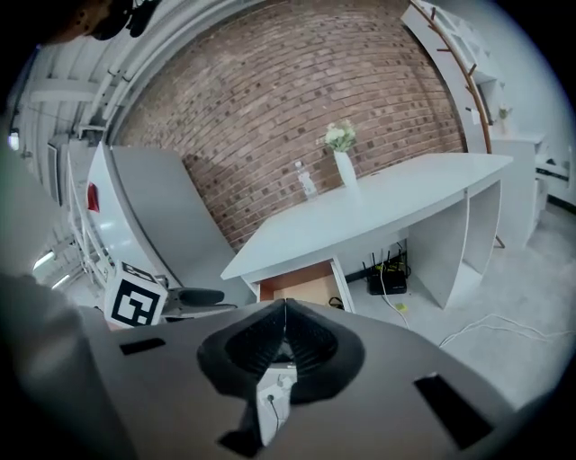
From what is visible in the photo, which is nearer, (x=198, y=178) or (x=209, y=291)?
(x=209, y=291)

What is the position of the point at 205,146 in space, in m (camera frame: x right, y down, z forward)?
(-0.563, -0.567, 0.778)

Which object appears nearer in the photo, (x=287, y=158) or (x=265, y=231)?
(x=265, y=231)

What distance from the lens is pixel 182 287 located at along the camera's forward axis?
495 millimetres

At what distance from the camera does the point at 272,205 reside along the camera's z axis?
0.895 metres

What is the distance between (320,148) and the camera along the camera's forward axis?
735mm

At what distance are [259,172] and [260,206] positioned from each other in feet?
0.723

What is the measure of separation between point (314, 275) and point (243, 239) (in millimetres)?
692

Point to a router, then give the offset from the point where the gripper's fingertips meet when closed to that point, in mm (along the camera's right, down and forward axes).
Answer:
(387, 280), offset (716, 318, 681)

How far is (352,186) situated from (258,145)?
1.992ft

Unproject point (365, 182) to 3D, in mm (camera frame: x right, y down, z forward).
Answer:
(401, -230, 610)

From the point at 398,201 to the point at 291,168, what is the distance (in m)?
0.640

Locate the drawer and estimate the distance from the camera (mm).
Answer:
[302,286], 506 mm

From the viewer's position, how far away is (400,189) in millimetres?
358

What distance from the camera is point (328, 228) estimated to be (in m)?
0.363

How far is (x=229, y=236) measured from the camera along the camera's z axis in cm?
101.8

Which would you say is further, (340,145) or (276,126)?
(276,126)

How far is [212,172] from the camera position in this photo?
0.846 meters

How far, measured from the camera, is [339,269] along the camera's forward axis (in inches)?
15.74
